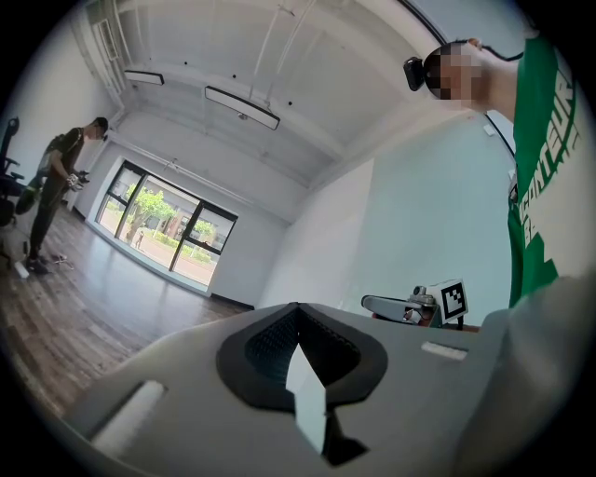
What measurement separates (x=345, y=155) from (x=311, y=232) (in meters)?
1.604

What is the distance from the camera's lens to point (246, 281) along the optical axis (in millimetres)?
2716

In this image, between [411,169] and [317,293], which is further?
[317,293]

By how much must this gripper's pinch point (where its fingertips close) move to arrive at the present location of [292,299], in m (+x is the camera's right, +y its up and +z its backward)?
(-0.070, -0.688, -1.434)

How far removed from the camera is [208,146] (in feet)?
8.388

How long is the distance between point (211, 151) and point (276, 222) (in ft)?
7.298

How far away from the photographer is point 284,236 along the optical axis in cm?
307.6

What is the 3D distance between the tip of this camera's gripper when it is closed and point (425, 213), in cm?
86.1

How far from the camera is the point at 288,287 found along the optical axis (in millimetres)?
1799

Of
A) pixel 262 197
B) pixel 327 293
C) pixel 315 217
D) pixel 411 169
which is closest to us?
pixel 411 169

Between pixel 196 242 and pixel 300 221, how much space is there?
229.5 cm

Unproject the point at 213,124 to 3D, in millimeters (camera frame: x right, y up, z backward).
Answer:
(-1910, 2529, -2384)

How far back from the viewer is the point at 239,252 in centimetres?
276.9

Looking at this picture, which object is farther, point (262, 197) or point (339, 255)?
point (262, 197)

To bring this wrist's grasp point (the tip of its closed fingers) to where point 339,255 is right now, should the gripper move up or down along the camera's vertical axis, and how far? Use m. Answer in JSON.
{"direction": "down", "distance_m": 0.117}

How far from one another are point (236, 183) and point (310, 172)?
1733mm

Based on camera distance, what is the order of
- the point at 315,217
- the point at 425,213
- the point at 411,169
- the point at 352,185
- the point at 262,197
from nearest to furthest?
the point at 425,213, the point at 411,169, the point at 352,185, the point at 315,217, the point at 262,197

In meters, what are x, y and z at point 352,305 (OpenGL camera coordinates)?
(0.347, -0.443, -0.810)

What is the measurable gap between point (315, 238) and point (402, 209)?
1.106 meters

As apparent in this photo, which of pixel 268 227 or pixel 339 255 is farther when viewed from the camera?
pixel 268 227

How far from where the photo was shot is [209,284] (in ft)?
8.189

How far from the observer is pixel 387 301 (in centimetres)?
21.2

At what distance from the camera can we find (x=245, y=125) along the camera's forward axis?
7.740 ft

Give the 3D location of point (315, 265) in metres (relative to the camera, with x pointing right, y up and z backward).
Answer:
(0.179, -0.317, -1.445)

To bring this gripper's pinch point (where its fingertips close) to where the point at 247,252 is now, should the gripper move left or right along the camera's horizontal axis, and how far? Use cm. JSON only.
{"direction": "left", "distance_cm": 107.0}

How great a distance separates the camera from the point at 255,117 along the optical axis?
1.579 m

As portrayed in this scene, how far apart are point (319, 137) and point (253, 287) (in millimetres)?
3125
